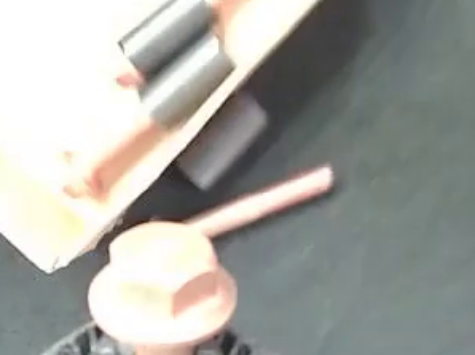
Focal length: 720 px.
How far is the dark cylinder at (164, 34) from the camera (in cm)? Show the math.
Actual size: about 3.4 cm
Edge pixels: (130, 63), (206, 0)
Size in the image = sqrt((206 - 130)^2 + (63 - 0)^2) = 99 px
Distance from the camera = focal length * actual size / size in the image = 720 * 3.4 / 99 = 24.7 cm
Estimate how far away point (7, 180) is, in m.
0.264
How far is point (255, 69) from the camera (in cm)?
26.9
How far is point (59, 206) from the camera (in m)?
0.273
